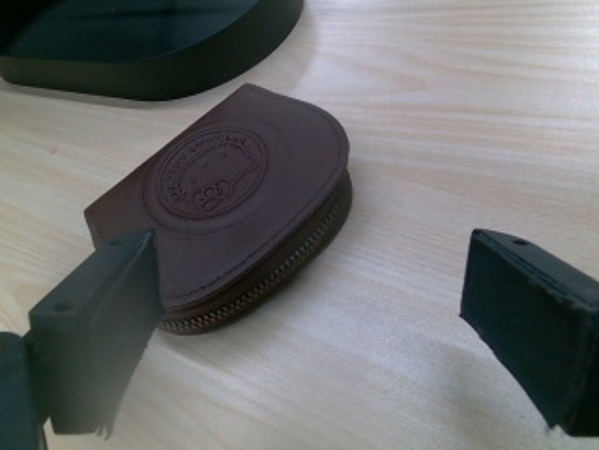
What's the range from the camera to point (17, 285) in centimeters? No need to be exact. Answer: 19
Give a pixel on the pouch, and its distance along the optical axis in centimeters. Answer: (234, 188), 16cm
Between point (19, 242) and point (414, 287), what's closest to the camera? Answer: point (414, 287)
